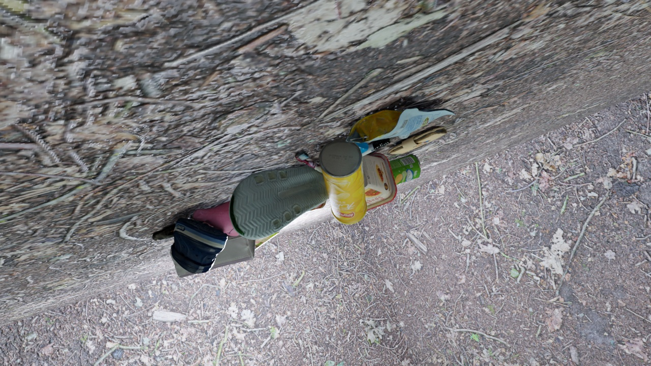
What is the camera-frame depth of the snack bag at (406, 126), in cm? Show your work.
Edge pixels: (356, 123), (454, 114)
Physical size across the view ≈ 15.3 cm
Size in pixels = √((454 − 356)² + (123 − 114)²) = 98 px
Focal length ≈ 470 px
Distance from the camera = focal length × physical size / size in pixels = 470 × 15.3 / 98 = 73.4 cm
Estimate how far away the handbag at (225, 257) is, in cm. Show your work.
Edge pixels: (174, 265), (255, 244)
Physical size across the view ≈ 21.7 cm
Size in pixels = √((255 − 174)² + (265 − 244)²) = 84 px
Distance from the camera = focal length × physical size / size in pixels = 470 × 21.7 / 84 = 121.4 cm
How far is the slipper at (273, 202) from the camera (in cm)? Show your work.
Edge pixels: (229, 215), (325, 184)
Physical size across the view ≈ 17.9 cm
Size in pixels = √((325 − 229)² + (215 − 184)²) = 101 px
Distance from the camera = focal length × physical size / size in pixels = 470 × 17.9 / 101 = 83.3 cm
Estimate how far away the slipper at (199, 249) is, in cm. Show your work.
Edge pixels: (173, 232), (224, 248)
Physical size across the view ≈ 11.2 cm
Size in pixels = √((224 − 173)² + (248 − 232)²) = 53 px
Distance from the camera = focal length × physical size / size in pixels = 470 × 11.2 / 53 = 99.3 cm
